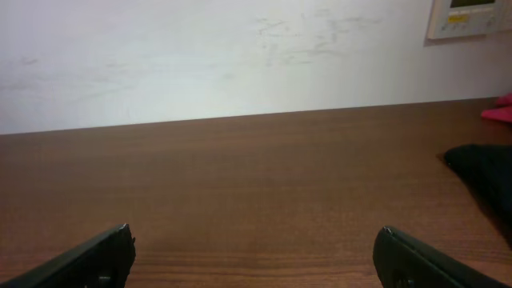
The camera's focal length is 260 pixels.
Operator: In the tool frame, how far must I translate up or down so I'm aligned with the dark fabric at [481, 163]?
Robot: 0.100 m down
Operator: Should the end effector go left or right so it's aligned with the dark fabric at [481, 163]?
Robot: Right
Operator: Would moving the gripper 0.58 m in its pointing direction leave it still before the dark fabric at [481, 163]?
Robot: No
